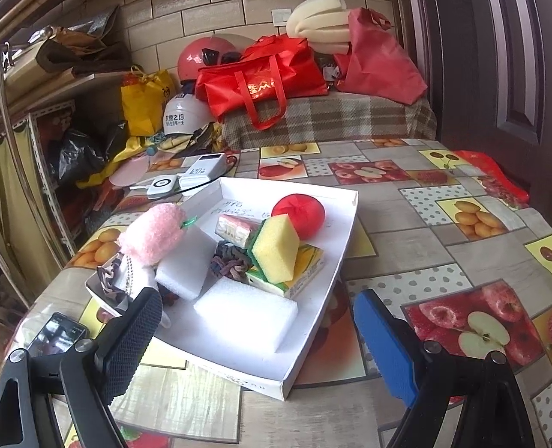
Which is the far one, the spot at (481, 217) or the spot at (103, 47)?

The spot at (103, 47) is farther.

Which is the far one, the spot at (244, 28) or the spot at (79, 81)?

The spot at (244, 28) is farther.

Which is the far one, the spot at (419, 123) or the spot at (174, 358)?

The spot at (419, 123) is farther.

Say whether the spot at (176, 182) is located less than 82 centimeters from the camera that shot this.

Yes

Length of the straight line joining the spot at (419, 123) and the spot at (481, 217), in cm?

I'd say 51.4 centimeters.

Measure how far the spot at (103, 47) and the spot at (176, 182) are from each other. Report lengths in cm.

Around 82.2 centimeters, point to point.

